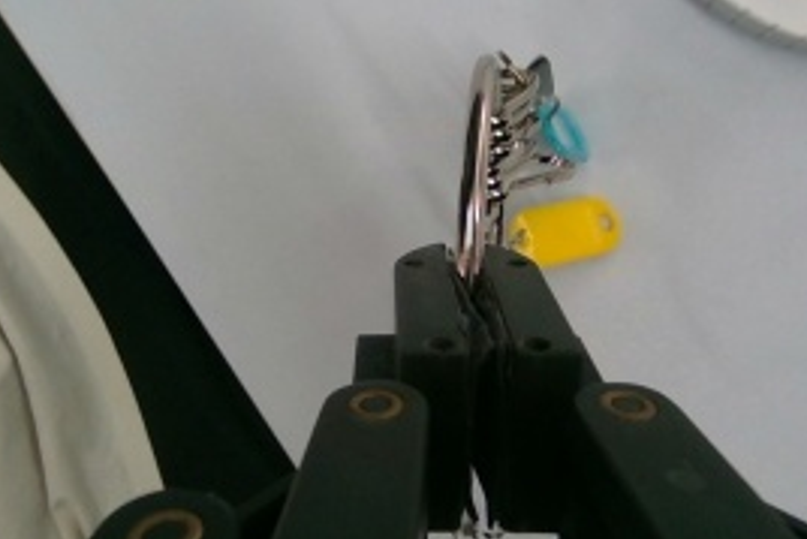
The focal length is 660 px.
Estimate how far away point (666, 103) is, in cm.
23.4
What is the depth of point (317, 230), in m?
0.269
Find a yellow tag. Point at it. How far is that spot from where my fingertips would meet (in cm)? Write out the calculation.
Where the fingertips would meet: at (457, 299), depth ≈ 11.2 cm
Yellow tag: at (567, 230), depth ≈ 24.3 cm
Forward = object depth − fingertip depth = 24.3 − 11.2 = 13.1 cm
Right of the fingertips ≈ 5.1 cm
Down from the fingertips ≈ -1.8 cm
Straight-line distance = √(forward² + right² + down²) = √(13.1² + 5.1² + (-1.8)²) = 14.2 cm
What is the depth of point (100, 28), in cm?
27.7
